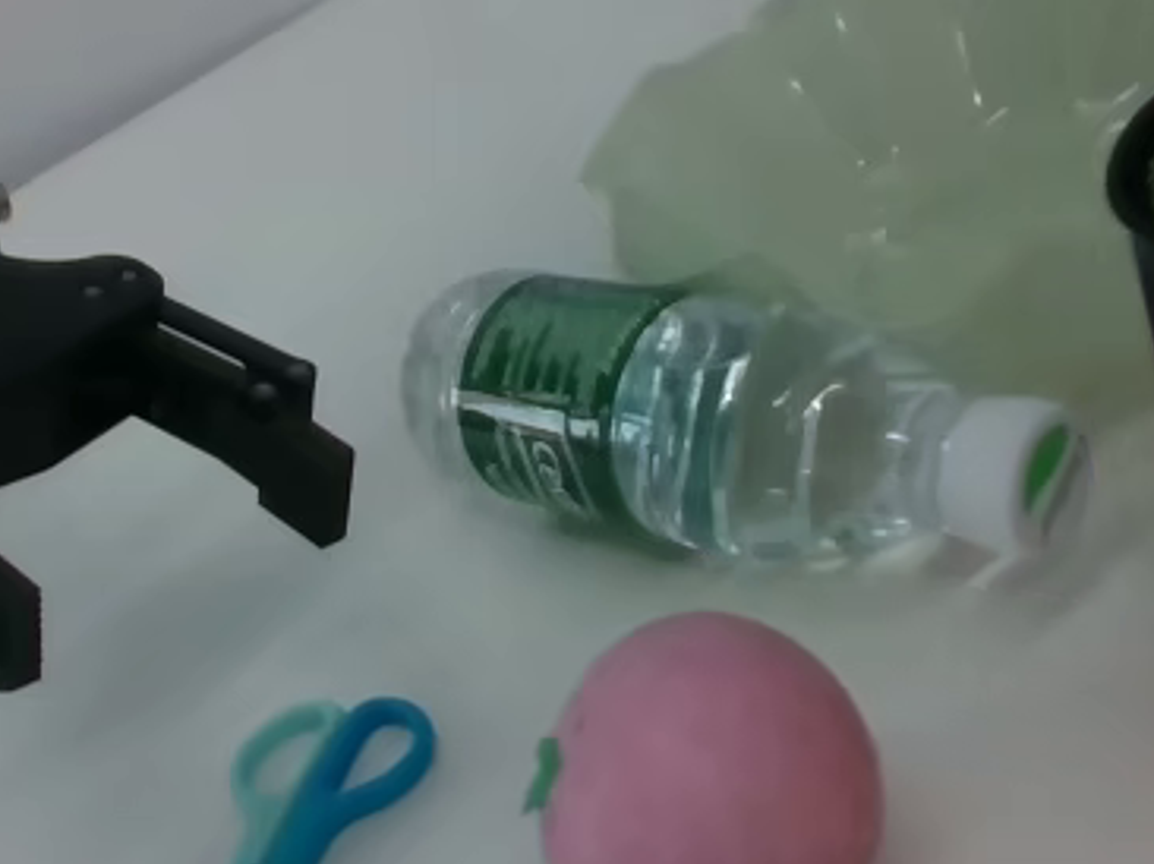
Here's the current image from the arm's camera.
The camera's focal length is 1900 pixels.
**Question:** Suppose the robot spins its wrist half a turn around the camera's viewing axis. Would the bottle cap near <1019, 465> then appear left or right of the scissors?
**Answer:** Left

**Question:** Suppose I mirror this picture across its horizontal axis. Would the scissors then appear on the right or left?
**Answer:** Left

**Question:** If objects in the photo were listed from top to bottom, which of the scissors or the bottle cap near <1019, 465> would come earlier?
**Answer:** The bottle cap

